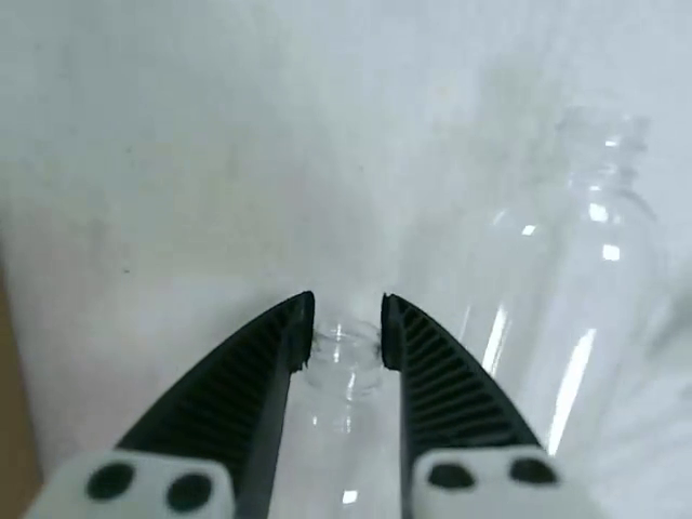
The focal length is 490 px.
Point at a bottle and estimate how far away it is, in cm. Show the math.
Pixel: (563, 283)
Edges: (484, 229), (649, 314)
Apparent size = sqrt((649 - 484)^2 + (314 - 229)^2) = 186 px
Physical size ≈ 5.9 cm
Depth = focal length * physical size / apparent size = 490 * 5.9 / 186 = 15.5 cm
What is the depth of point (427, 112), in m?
0.137
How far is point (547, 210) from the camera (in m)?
0.144
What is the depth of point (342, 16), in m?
0.132
